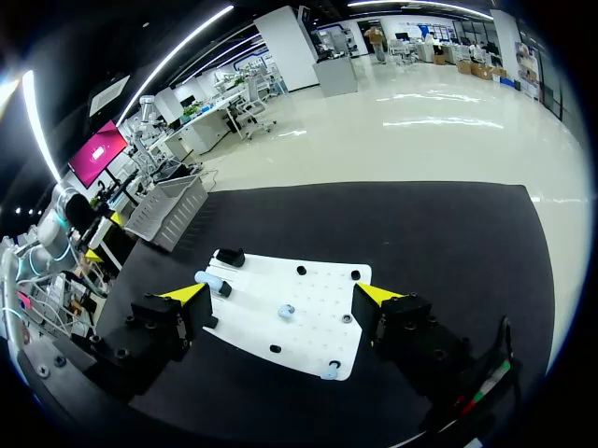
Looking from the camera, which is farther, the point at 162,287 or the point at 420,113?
the point at 420,113

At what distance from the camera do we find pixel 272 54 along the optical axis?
141.57 inches

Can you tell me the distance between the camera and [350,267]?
26.2 centimetres

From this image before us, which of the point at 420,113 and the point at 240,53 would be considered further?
the point at 240,53

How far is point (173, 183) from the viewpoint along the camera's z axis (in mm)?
638

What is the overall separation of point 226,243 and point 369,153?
5.378 ft

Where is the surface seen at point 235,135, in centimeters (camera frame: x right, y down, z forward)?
(-101.6, -161.2, 354.7)

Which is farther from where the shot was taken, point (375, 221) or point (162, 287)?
point (162, 287)

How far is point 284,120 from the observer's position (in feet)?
10.033

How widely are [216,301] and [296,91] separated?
17.421ft

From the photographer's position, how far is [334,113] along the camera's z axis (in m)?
2.558

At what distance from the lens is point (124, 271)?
0.513m

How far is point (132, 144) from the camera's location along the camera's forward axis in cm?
210.3

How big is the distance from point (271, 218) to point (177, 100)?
639.5 centimetres

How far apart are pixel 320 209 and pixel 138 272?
563 millimetres

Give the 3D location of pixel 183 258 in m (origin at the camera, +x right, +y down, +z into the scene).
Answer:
(-0.253, 0.097, 0.427)

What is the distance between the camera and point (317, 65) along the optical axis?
273.4cm

